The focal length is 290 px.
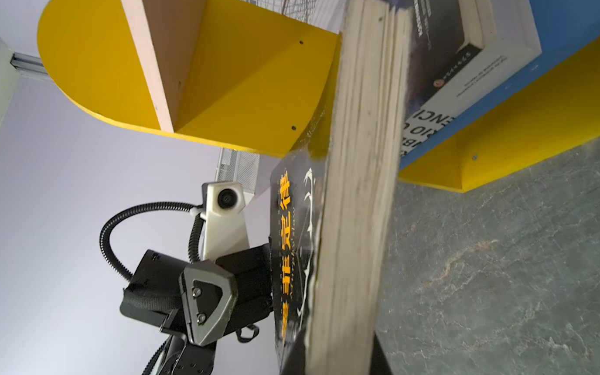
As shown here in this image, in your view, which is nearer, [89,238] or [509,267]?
[509,267]

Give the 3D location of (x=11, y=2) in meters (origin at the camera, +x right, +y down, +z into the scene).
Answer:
(-0.629, -0.383, 0.715)

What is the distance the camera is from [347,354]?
2.75 inches

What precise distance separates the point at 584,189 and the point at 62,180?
1.078 metres

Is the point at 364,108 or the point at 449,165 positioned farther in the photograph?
the point at 449,165

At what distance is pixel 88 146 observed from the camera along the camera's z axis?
0.888 meters

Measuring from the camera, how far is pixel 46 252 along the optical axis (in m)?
0.808

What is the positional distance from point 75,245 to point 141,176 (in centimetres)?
21.6

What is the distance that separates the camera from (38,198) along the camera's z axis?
0.833 metres

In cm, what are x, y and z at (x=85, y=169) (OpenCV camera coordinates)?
(-57.3, -4.8, 87.0)

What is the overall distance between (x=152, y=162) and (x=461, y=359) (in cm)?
88.1

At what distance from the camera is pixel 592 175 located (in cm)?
25.6

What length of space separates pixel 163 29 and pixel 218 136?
0.124 m

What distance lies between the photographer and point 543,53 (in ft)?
0.590

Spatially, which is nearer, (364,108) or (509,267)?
(364,108)

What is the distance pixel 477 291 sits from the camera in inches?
14.75

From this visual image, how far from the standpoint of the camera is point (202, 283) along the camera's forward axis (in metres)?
0.269

